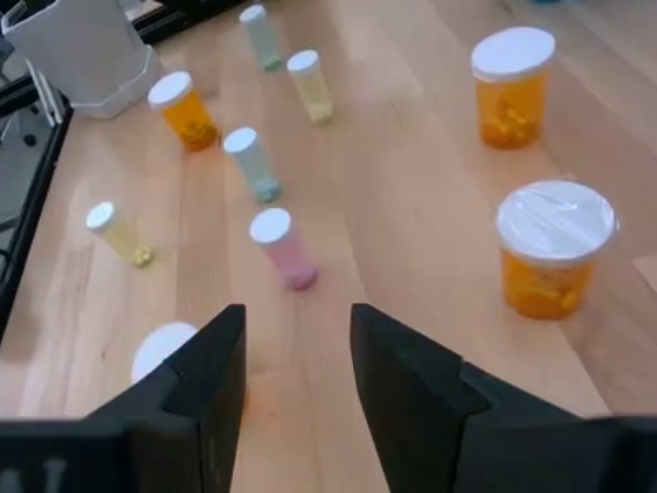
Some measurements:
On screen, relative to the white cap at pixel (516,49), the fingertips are lower.
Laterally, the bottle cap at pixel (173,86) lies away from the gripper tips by 9.7 cm left.
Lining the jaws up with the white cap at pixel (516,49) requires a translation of 14.3 cm right and 7.4 cm up.
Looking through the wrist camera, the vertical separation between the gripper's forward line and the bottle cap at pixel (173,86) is 5.0 cm up.
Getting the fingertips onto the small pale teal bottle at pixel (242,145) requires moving 2.8 cm left, 1.0 cm up and 23.6 cm forward.
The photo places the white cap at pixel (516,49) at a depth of 27.0 cm.
